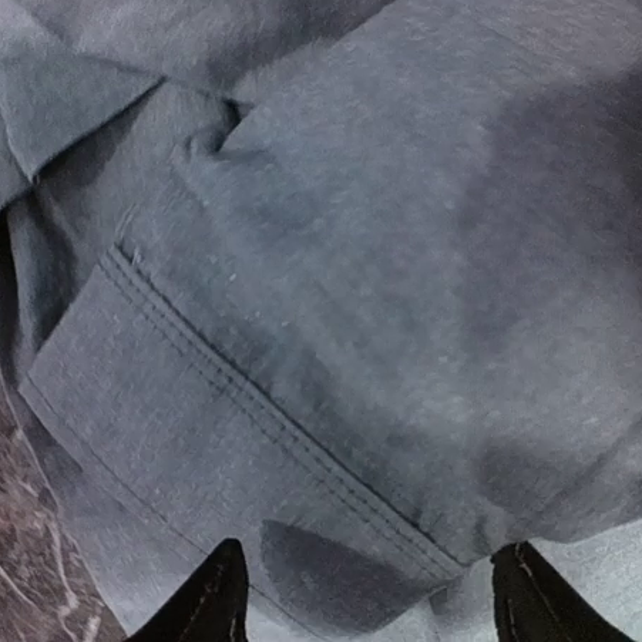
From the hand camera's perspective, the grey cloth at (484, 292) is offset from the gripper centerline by 4.9 cm up.
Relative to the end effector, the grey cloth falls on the right.
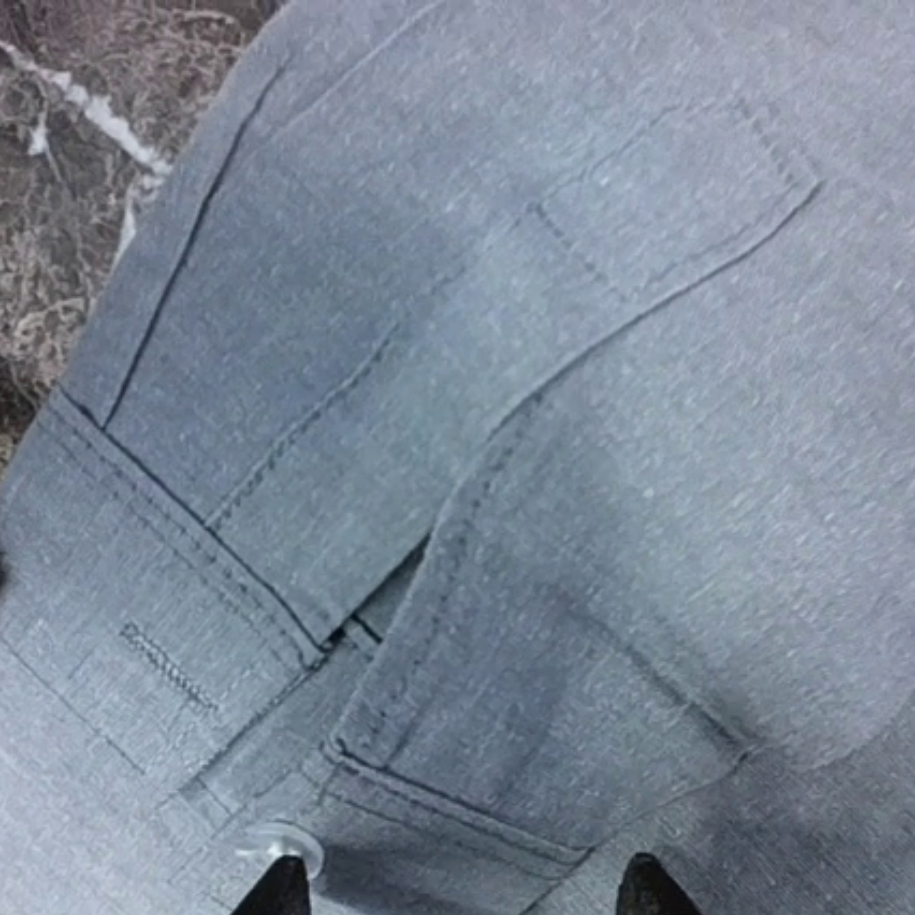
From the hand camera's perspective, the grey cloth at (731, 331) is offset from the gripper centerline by 7.0 cm up.
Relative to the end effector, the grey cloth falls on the right.
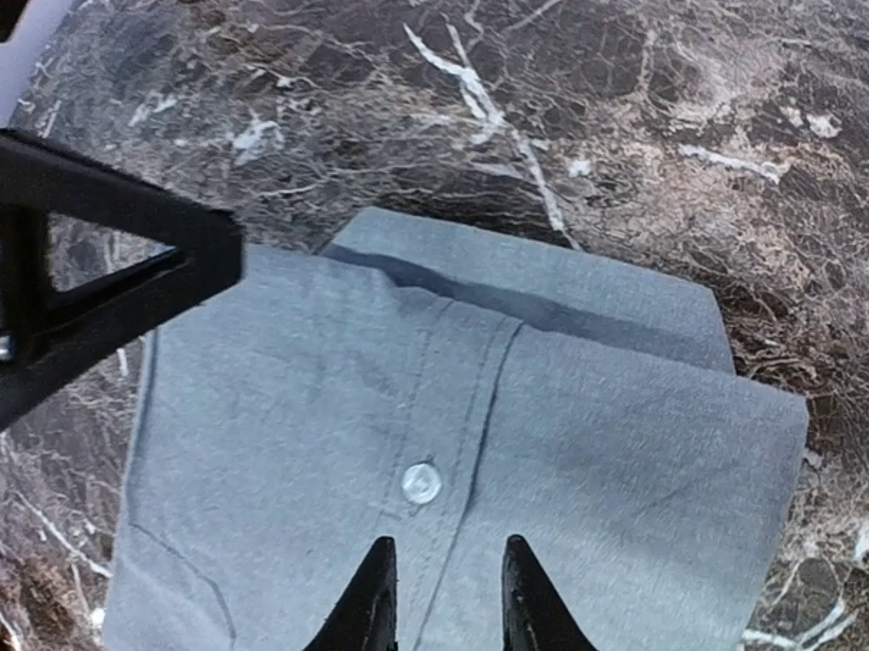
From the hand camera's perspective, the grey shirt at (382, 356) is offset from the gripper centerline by 0.8 cm up.
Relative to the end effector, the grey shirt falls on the left.
